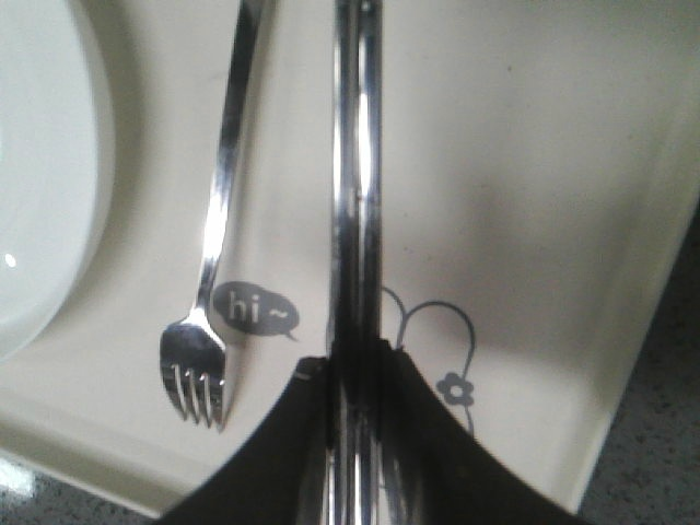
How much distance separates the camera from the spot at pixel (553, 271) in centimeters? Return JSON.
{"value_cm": 16.1}
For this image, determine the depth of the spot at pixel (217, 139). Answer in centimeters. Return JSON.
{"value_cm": 17.7}
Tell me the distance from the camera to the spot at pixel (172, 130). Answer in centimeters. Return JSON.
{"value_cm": 18.0}
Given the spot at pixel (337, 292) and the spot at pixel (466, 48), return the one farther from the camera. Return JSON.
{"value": "spot at pixel (466, 48)"}
